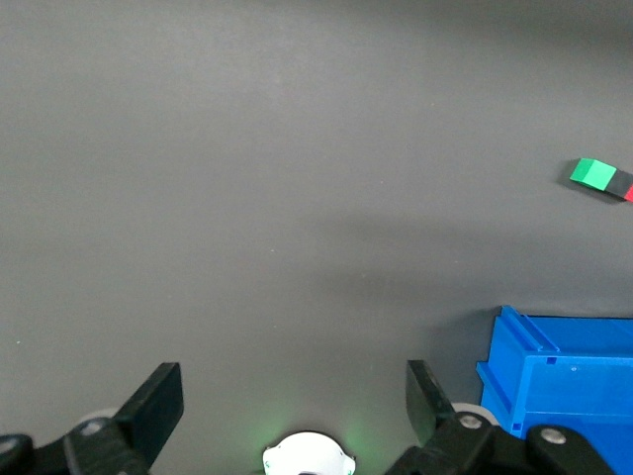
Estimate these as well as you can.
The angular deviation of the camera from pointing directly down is 17 degrees.
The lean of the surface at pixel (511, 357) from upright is 6 degrees.
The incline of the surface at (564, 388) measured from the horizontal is 0 degrees.
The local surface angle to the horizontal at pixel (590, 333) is 89 degrees.
